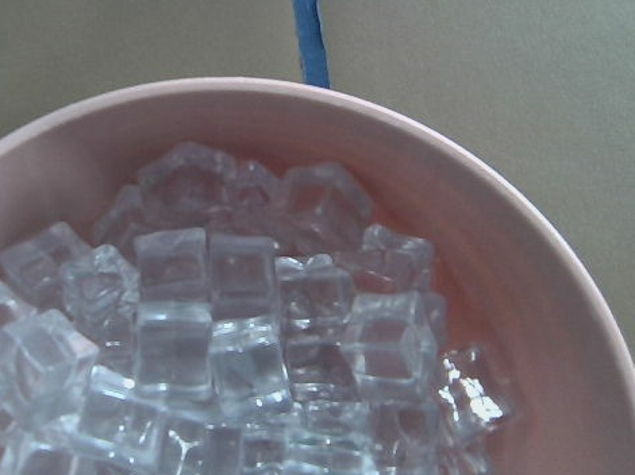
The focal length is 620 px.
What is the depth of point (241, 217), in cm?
19.9
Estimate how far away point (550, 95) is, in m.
0.24
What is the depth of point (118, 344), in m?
0.19
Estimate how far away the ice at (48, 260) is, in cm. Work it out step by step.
Actual size ≈ 2.5 cm
Opposite edges: (18, 290), (75, 234)
Size in pixels = √((75 - 18)² + (290 - 234)²) = 80 px
Depth = focal length × actual size / size in pixels = 620 × 2.5 / 80 = 19.4 cm
